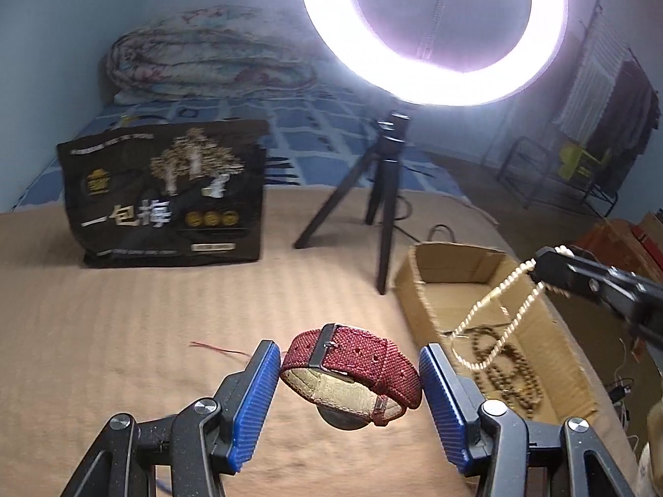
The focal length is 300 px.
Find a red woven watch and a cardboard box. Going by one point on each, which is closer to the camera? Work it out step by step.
Red woven watch: at (347, 369), depth ≈ 9.9 cm
Cardboard box: at (440, 278), depth ≈ 38.6 cm
Comparison: 9.9 < 38.6
Closer to the camera: red woven watch
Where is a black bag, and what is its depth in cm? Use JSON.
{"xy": [150, 194], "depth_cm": 26.3}
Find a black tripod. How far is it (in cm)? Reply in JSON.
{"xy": [385, 152], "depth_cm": 29.9}
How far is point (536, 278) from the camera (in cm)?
14.4
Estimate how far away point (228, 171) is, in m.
0.279
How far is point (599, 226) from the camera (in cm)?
119.3
